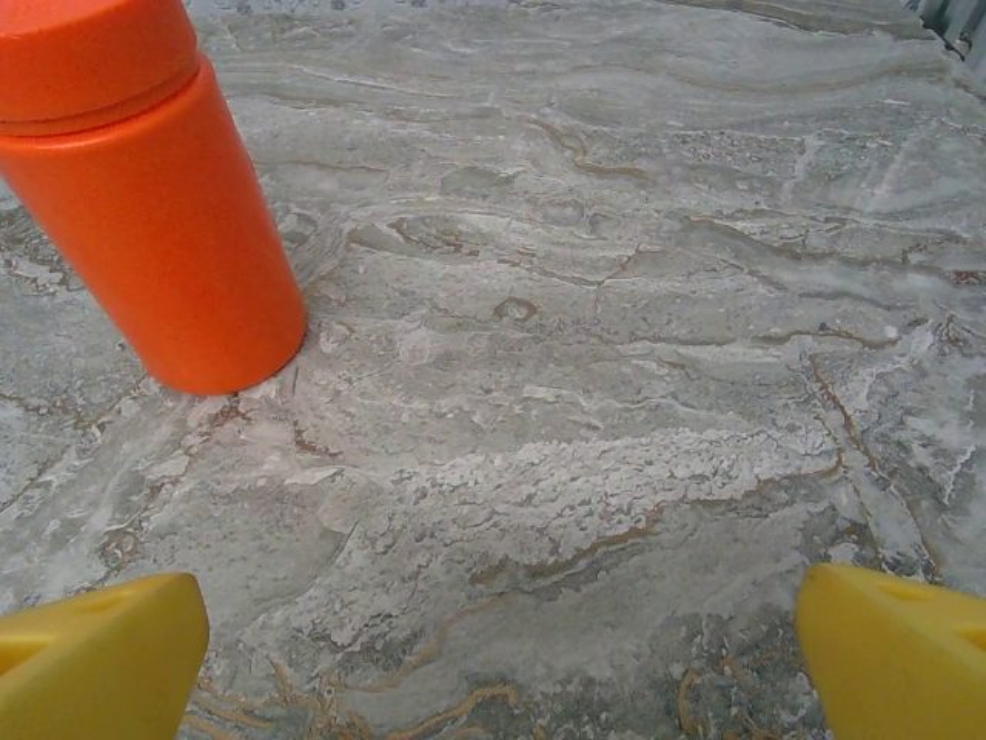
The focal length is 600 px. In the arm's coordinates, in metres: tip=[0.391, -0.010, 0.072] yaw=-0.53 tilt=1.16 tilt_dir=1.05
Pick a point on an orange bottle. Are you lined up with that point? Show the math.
Orange bottle: at (125, 158)
Spot straight below the gripper: (510, 689)
Offset right in the image ≈ -0.076 m
Offset up in the image ≈ 0.083 m
Image right, in the arm's axes = (cos(yaw), sin(yaw)) = (cos(-0.53), sin(-0.53)) = (0.863, -0.506)
Image up, in the arm's axes = (-sin(yaw), cos(yaw)) = (0.506, 0.863)
Move = offset right * image right + offset up * image up = -0.076 * (0.863, -0.506) + 0.083 * (0.506, 0.863) = (-0.024, 0.110) m
New position = tip + move = (0.391, -0.010) + (-0.024, 0.110) = (0.367, 0.100) m
Distance to move = sqrt((-0.024)^2 + 0.110^2) = 0.113 m
Lined up (within 0.02 m)? 0.113 >= 0.02, so no
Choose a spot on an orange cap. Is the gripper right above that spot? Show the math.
Orange cap: at (83, 62)
Spot straight below the gripper: (510, 689)
Offset right in the image ≈ -0.075 m
Offset up in the image ≈ 0.083 m
Image right, in the arm's axes = (cos(yaw), sin(yaw)) = (cos(-0.53), sin(-0.53)) = (0.863, -0.506)
Image up, in the arm's axes = (-sin(yaw), cos(yaw)) = (0.506, 0.863)
Move = offset right * image right + offset up * image up = -0.075 * (0.863, -0.506) + 0.083 * (0.506, 0.863) = (-0.023, 0.110) m
New position = tip + move = (0.391, -0.010) + (-0.023, 0.110) = (0.368, 0.100) m
Distance to move = sqrt((-0.023)^2 + 0.110^2) = 0.112 m
Lined up (within 0.02 m)? 0.112 >= 0.02, so no
